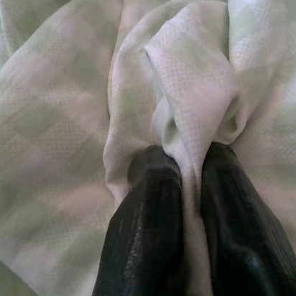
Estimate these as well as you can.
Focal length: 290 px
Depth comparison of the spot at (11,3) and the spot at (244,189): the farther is the spot at (11,3).
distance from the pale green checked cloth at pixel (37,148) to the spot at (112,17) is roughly 0.060m
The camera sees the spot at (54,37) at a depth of 0.098m.
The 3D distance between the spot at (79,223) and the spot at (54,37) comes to 0.061m.
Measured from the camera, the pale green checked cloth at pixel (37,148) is 0.084m away.
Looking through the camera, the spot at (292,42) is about 0.092m away.
